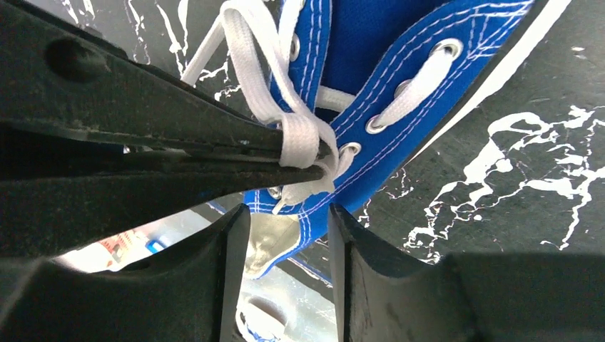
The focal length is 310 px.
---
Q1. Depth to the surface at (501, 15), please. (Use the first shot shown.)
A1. The surface at (501, 15) sits about 8.4cm away.

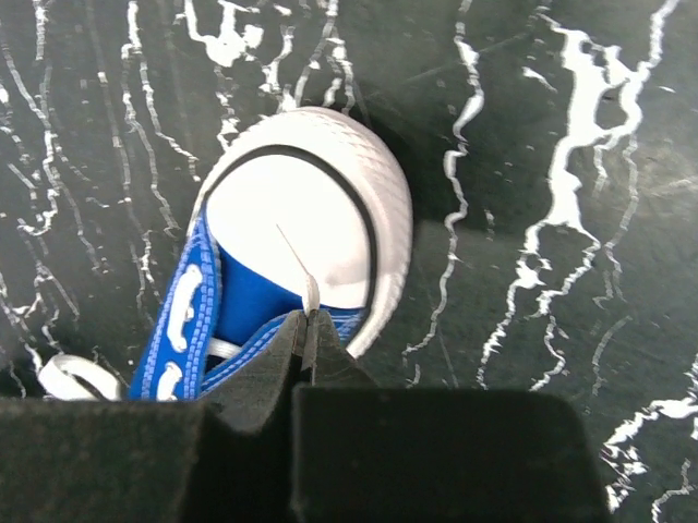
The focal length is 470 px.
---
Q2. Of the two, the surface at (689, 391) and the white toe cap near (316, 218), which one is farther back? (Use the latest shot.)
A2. My answer is the surface at (689, 391).

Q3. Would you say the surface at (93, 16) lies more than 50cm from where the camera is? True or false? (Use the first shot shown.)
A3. False

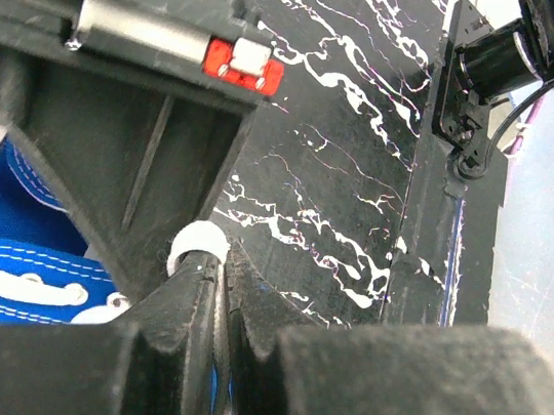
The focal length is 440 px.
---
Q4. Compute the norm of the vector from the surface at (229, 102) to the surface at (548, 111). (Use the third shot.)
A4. I'd say 60.7cm.

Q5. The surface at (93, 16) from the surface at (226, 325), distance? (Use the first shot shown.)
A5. I get 26.1cm.

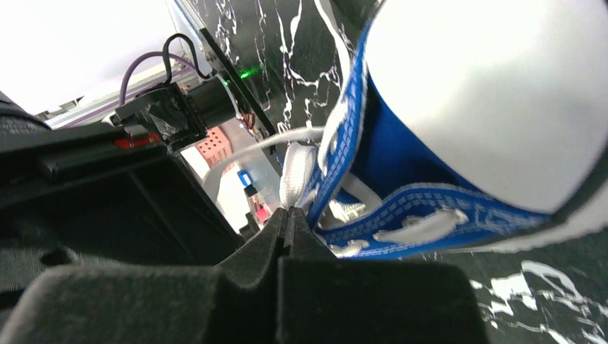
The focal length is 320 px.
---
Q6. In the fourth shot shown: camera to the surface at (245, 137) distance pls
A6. Estimated at 58.2cm.

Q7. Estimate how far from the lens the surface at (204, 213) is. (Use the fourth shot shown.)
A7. About 15.1cm.

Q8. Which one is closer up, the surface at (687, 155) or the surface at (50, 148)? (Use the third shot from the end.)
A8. The surface at (687, 155) is closest.

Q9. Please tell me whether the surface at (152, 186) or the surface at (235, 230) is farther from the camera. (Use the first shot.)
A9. The surface at (235, 230) is farther.

